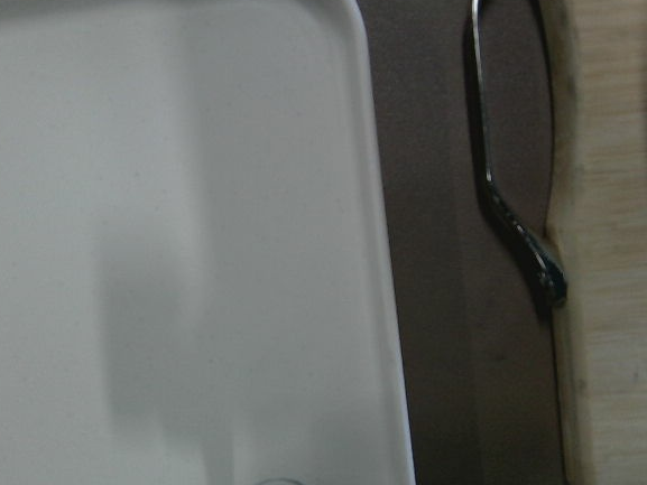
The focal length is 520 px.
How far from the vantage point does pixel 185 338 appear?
15.9cm

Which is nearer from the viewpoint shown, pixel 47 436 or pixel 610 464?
pixel 610 464

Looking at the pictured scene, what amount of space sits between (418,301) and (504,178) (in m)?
0.043

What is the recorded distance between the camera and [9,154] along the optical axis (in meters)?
0.157

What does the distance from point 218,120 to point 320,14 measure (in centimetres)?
4.3

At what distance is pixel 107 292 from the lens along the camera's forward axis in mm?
159

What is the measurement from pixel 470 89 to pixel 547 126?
2.4 cm

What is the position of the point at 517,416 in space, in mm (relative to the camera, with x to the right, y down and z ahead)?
(58, 52, 155)

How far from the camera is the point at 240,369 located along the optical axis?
159 mm

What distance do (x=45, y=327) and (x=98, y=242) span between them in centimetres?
3.2

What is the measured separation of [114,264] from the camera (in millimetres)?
158

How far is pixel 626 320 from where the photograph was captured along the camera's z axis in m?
0.137

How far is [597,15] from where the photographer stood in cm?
13.1

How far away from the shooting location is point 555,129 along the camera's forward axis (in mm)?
145

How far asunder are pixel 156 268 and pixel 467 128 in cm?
10.1

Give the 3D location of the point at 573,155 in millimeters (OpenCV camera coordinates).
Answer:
(66, -23, 137)

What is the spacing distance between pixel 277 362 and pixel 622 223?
0.340 ft

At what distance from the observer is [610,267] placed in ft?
0.448

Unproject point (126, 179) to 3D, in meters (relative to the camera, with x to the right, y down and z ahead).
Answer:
(-0.059, -0.019, 0.156)

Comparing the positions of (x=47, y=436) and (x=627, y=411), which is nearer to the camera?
(x=627, y=411)
